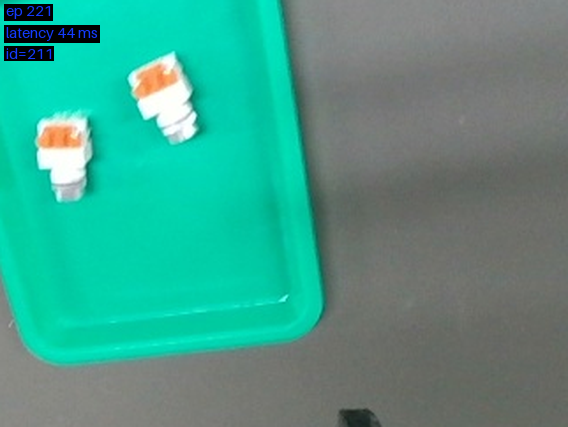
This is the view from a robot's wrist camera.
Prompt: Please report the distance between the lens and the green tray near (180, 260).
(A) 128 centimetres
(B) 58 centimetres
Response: B

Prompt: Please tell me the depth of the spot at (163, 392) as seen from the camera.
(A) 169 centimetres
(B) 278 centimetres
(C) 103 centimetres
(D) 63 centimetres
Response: D

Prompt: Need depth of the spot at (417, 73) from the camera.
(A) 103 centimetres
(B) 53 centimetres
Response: B

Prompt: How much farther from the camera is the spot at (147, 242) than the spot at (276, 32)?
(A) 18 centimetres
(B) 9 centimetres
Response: B

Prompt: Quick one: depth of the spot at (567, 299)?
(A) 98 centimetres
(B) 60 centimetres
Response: B

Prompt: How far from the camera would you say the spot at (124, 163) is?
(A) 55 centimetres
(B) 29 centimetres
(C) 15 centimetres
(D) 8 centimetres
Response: A

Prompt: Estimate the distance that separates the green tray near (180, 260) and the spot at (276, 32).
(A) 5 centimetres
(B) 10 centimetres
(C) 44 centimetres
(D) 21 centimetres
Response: D

